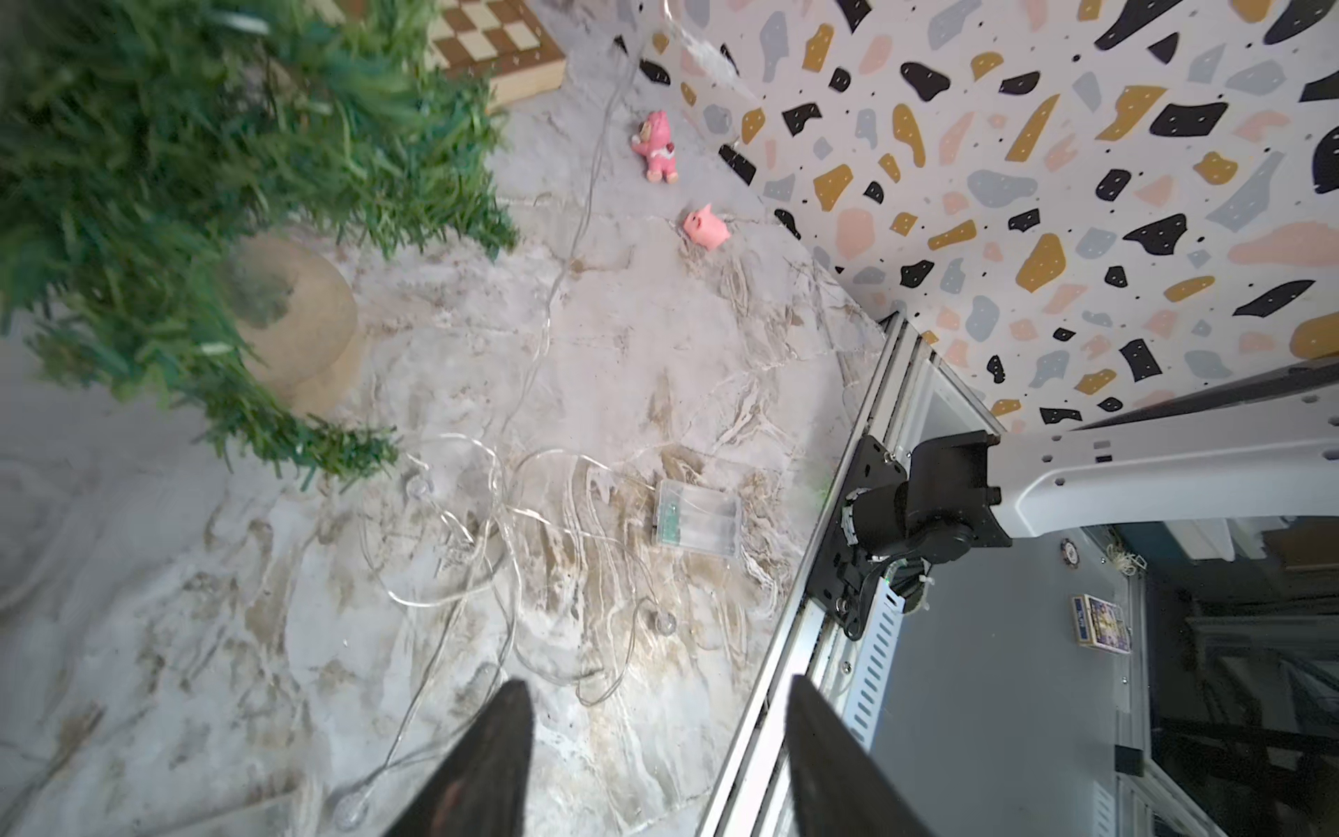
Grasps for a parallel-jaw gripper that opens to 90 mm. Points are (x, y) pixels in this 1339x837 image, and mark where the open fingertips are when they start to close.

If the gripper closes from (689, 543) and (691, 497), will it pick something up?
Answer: No

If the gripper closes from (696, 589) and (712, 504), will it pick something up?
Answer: No

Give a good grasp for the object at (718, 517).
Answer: [[694, 481], [700, 564]]

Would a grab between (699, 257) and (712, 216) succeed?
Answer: Yes

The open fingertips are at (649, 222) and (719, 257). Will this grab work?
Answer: No

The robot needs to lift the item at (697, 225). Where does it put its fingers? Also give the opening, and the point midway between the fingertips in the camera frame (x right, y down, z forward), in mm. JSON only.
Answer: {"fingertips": [[669, 213], [735, 248]], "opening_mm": 85, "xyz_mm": [45, -207, 511]}

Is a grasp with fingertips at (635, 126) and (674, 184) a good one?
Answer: Yes

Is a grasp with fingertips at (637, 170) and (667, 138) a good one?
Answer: Yes

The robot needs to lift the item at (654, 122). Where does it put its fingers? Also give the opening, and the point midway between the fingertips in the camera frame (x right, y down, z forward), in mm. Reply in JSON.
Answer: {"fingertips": [[616, 128], [689, 174]], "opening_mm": 90, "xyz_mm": [-8, -287, 507]}

